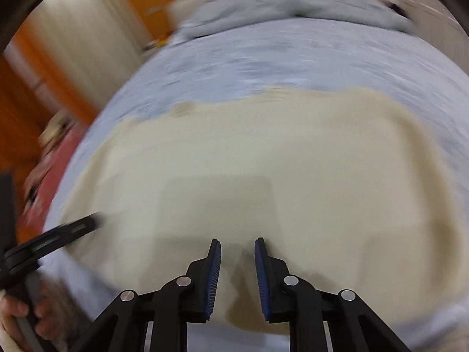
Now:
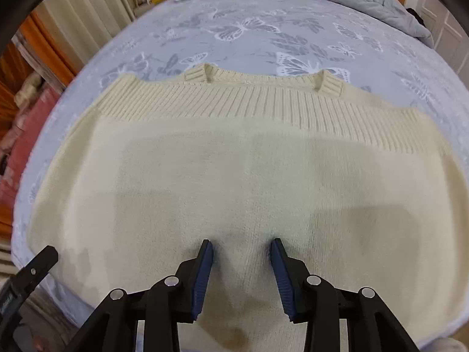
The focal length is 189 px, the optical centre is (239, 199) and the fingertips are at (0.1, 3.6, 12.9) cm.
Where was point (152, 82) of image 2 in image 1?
[150, 121]
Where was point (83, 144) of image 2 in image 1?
[98, 171]
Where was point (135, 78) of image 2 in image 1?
[135, 120]
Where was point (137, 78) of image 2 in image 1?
[138, 120]
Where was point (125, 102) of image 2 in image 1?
[128, 138]
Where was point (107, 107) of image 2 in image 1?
[116, 143]
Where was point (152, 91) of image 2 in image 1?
[151, 127]
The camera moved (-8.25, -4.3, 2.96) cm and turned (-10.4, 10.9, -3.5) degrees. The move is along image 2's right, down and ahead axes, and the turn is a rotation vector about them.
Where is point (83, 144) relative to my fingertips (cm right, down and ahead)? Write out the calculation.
Match in image 1: (98, 171)
Lens distortion: too large to triangulate
Estimated depth ≈ 15.3 cm
Right of the camera ≈ -18.0 cm
Down from the camera ≈ -6.4 cm
From the fingertips = (right, down, depth) − fingertips = (-18.0, -6.4, 15.3) − (0.1, 3.6, 12.9) = (-18.1, -10.0, 2.4) cm
If I closed now, would that point be between the fingertips? no
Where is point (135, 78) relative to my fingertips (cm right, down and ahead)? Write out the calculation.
Match in image 1: (135, 120)
Lens distortion: noticeable, but triangulation still works here
Without the rotation = (135, 120) rotated by (10.4, -10.9, 3.5) degrees = (73, 50)
Disparity in x = 73 − 135 = -62 px
Pixels from centre = 73 − 239 = -166 px
Depth = (focal length × move right − pixels from centre × move ahead) ÷ disparity = (189 × (-8.25) − (-166) × 2.96) ÷ (-62) = (-1559.25 − (-491.36)) ÷ (-62) = -1067.89 ÷ (-62) = 17.2 cm
Right of the camera ≈ -13.0 cm
Down from the camera ≈ -15.1 cm
From the fingertips = (right, down, depth) − fingertips = (-13.0, -15.1, 17.2) − (0.1, 3.6, 12.9) = (-13.1, -18.7, 4.3) cm
If I closed now, would that point be between the fingertips? no
